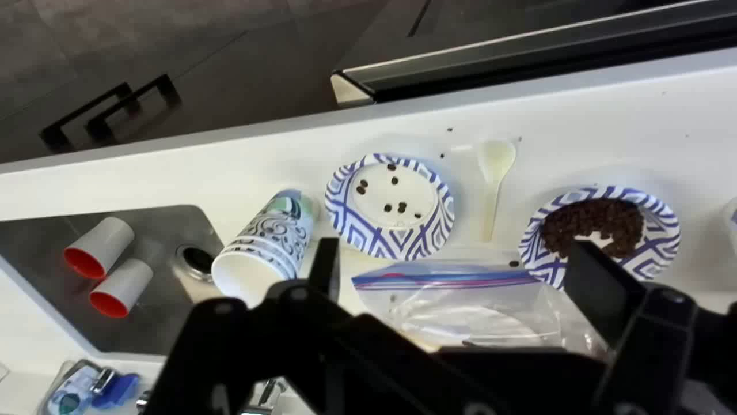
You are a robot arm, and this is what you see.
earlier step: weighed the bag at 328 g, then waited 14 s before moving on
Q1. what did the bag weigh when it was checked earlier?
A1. 328 g

Q2. Compute the depth of the sink near (133, 334) in camera coordinates. Measure in millimetres.
A2. approximately 1066 mm

Q3. Can you tell how far pixel (231, 93) is from the camera? Measure in millimetres.
A3. approximately 658 mm

Q4. Camera-to-pixel (284, 212) range? Measure in millimetres.
A4. approximately 481 mm

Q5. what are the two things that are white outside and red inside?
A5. cups

Q6. Given pixel (94, 96) and pixel (535, 128), return the one farther from the camera.
A6. pixel (94, 96)

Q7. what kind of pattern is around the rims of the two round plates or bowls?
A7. they have a blue and white geometric pattern.

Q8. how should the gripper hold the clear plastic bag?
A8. gently pinch it near the top edge

